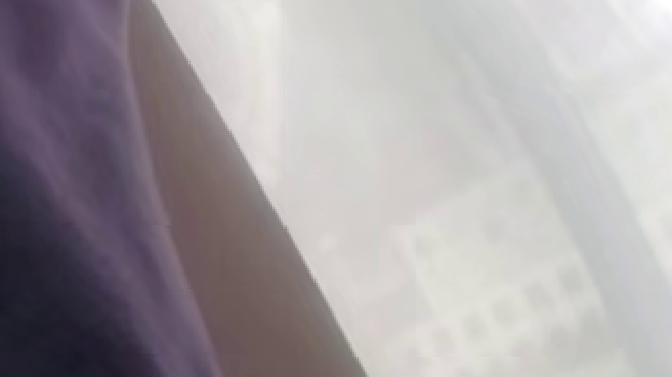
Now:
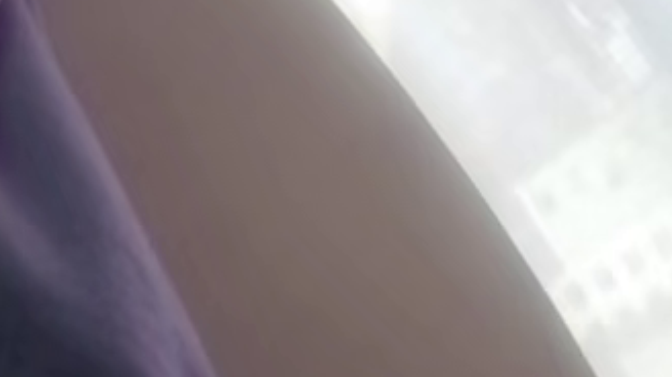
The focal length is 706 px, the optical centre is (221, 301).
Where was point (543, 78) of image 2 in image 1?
[399, 148]
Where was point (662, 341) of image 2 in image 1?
out of view
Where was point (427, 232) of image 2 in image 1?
[250, 304]
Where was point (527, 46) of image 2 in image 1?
[386, 115]
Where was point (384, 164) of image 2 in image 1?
[215, 235]
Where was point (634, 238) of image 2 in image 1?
[473, 309]
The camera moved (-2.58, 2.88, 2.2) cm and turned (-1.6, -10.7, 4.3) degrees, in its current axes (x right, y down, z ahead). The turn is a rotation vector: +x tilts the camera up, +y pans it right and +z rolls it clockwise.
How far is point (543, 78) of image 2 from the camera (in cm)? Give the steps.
Same point in image 1: (399, 148)
Lens distortion: too large to triangulate
Estimated depth ~ 63.5 cm
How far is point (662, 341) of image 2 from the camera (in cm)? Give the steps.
Same point in image 1: out of view, so can't triangulate
Estimated depth ~ 61.9 cm
